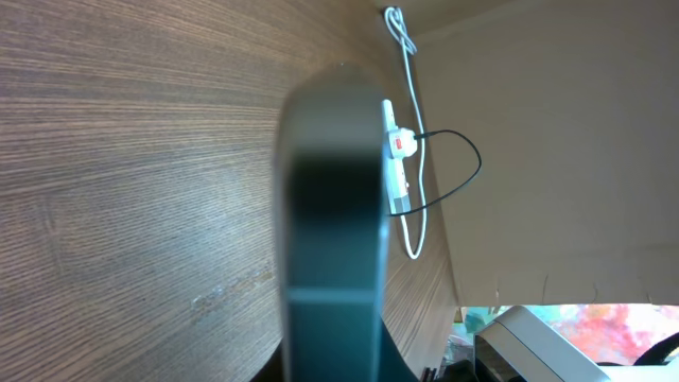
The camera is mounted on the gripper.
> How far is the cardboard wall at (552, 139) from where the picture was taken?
roughly 81.4 centimeters
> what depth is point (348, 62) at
roughly 54.3 centimeters
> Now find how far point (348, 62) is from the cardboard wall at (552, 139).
roughly 56.7 centimeters
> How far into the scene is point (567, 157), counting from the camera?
roughly 80.7 centimeters
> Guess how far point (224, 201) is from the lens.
roughly 27.8 centimeters
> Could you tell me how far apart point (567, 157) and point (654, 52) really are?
roughly 25.9 centimeters
